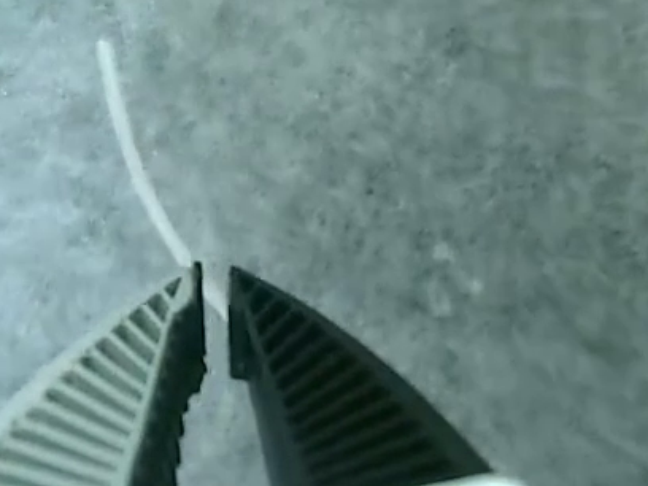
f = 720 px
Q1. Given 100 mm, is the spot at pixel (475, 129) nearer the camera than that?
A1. Nope

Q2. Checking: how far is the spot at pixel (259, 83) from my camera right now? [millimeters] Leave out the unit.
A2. 156

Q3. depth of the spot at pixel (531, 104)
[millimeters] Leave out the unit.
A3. 159

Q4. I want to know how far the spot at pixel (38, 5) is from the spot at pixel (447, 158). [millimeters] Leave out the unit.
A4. 96

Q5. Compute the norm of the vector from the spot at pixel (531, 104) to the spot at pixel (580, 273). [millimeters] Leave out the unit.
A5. 39

